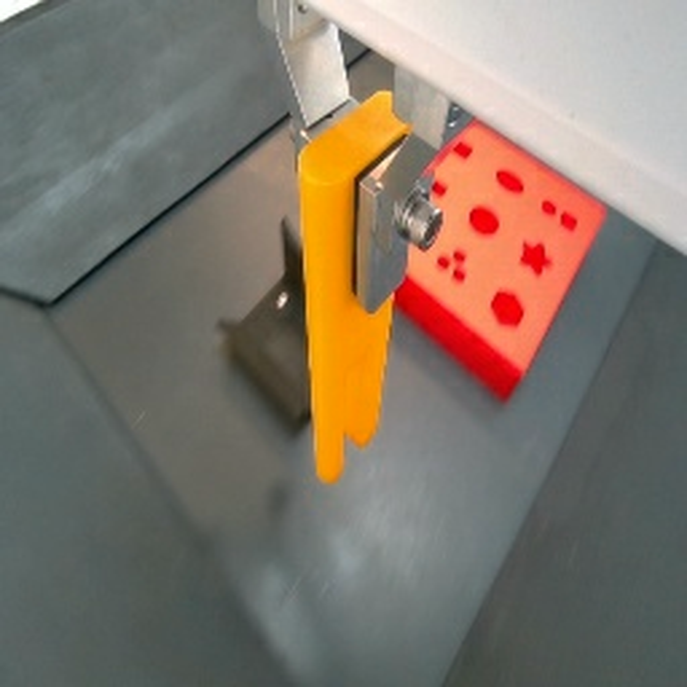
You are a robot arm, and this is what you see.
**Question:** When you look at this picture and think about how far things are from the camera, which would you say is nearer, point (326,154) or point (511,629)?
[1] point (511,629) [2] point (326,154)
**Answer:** 2

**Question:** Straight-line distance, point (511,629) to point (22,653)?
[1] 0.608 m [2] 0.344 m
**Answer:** 2

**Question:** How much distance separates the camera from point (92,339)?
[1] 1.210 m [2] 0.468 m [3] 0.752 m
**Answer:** 2

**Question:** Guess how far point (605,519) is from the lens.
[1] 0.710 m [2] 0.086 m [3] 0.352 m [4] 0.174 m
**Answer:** 3

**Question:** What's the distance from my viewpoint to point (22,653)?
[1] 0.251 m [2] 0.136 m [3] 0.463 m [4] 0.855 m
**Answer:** 1

